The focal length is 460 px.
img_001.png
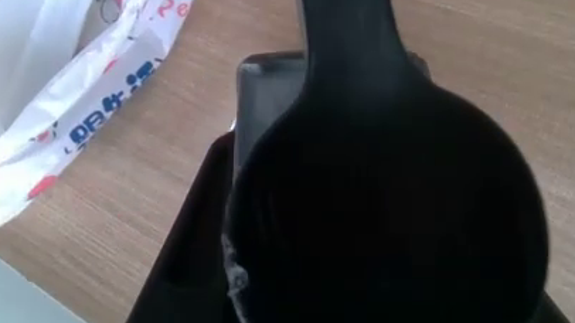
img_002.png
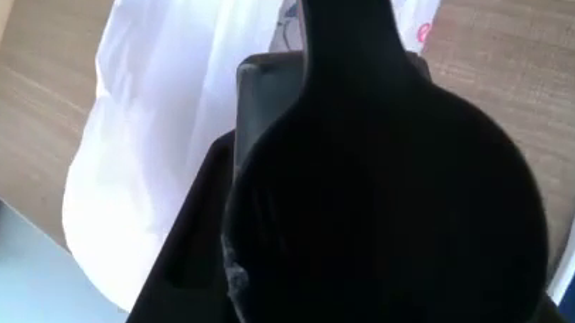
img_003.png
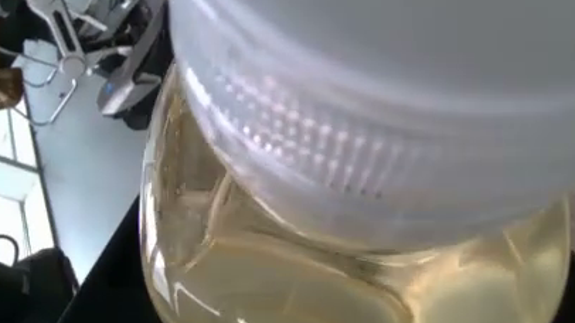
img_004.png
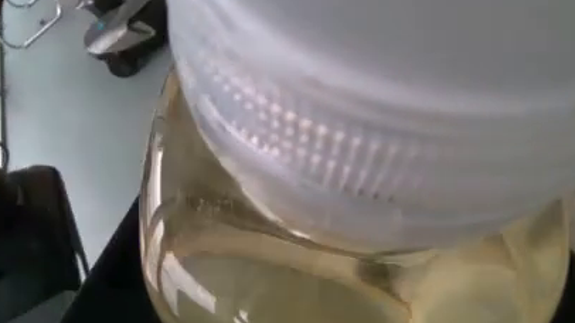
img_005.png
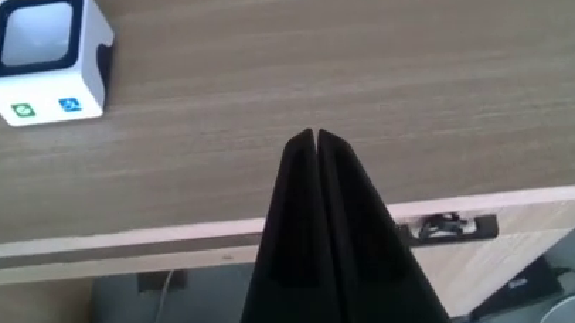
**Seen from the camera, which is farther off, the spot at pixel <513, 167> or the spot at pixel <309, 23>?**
the spot at pixel <309, 23>

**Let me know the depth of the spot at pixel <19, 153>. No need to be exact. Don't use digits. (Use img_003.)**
two hundred ninety-four centimetres

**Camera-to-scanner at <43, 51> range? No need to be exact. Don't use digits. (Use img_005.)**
forty-one centimetres

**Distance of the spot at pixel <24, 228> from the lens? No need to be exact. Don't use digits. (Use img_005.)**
thirty-seven centimetres

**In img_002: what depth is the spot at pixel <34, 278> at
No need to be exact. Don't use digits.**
one hundred fifty-two centimetres

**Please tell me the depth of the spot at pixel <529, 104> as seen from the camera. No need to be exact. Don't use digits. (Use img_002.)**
twenty-seven centimetres

